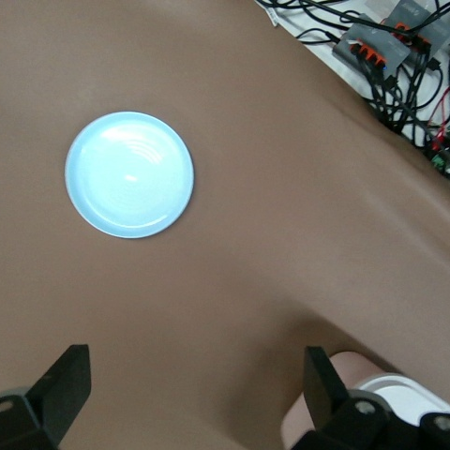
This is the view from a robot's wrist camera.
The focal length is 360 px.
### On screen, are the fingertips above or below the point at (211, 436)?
above

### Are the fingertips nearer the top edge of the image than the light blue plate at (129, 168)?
no

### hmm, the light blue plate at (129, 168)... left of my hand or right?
left

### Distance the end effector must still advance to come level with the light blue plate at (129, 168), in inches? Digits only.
15.5

